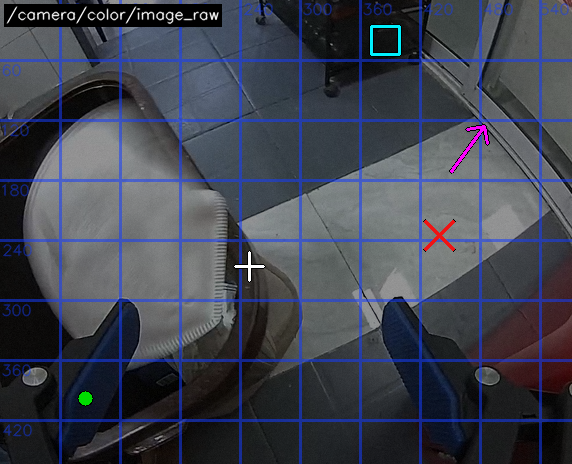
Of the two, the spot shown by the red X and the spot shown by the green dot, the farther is the spot shown by the red X.
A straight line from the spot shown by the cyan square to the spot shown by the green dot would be 103.9 cm long.
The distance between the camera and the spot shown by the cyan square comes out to 87.3 cm.
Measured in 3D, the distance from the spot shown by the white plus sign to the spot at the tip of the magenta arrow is 95.2 cm.
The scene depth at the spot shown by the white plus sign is 19.0 cm.
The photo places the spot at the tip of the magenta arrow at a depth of 87.8 cm.
